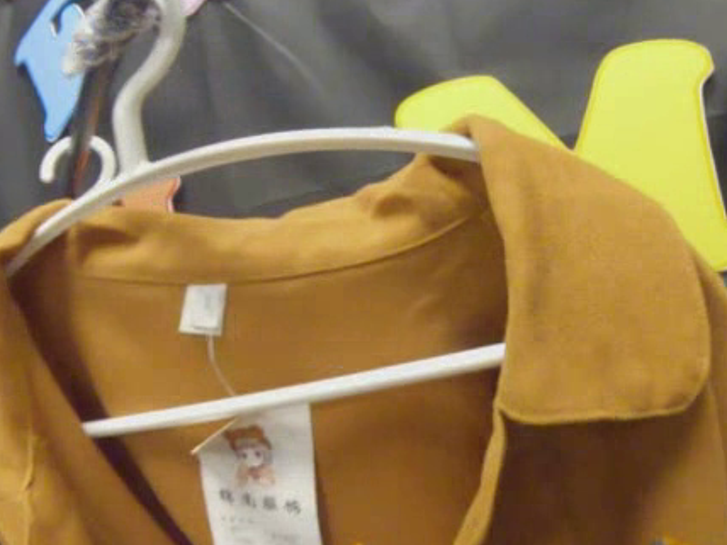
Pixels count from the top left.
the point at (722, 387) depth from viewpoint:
0.141 metres.
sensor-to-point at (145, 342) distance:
0.196 metres.
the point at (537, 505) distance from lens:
0.152 metres.
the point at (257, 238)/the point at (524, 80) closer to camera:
The point at (257, 238).
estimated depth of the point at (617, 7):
0.474 metres.
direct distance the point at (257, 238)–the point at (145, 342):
0.062 metres.
